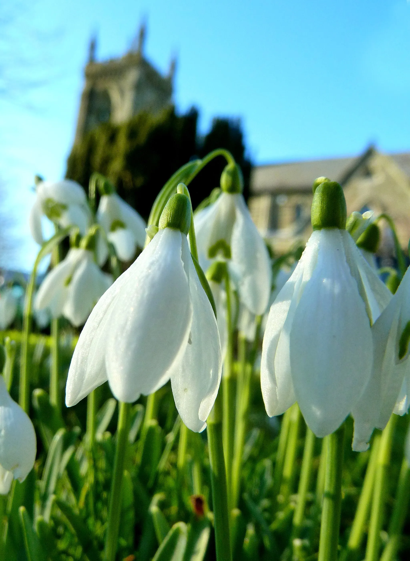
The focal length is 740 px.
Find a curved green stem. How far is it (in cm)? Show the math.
Position in the image: (28, 319)
Edges: (20, 406), (57, 233)
Span in pixels = sqrt((57 - 20)**2 + (406 - 233)**2) = 177 px
Actual span ~ 3.9 cm
Distance from the camera = focal length * actual span / span in pixels = 740 * 3.9 / 177 = 16.3 cm
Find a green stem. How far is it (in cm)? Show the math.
Position in the image: (228, 389)
Edges: (227, 267), (228, 498)
Span in pixels = sqrt((228 - 227)**2 + (498 - 267)**2) = 231 px
Actual span ~ 4.4 cm
Distance from the camera = focal length * actual span / span in pixels = 740 * 4.4 / 231 = 14.1 cm
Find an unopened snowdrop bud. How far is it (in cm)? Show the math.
Position in the image: (323, 322)
Edges: (312, 430), (339, 185)
Span in pixels = sqrt((339 - 312)**2 + (430 - 185)**2) = 246 px
Actual span ~ 3.1 cm
Distance from the camera = focal length * actual span / span in pixels = 740 * 3.1 / 246 = 9.3 cm
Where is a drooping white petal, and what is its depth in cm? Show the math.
Position in the image: (330, 341)
Edges: (325, 435), (332, 228)
Span in pixels = sqrt((332 - 325)**2 + (435 - 228)**2) = 207 px
Actual span ~ 2.6 cm
Distance from the camera = focal length * actual span / span in pixels = 740 * 2.6 / 207 = 9.3 cm
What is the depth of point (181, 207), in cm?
9.9
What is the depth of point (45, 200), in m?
0.196
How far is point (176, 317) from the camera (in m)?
0.094
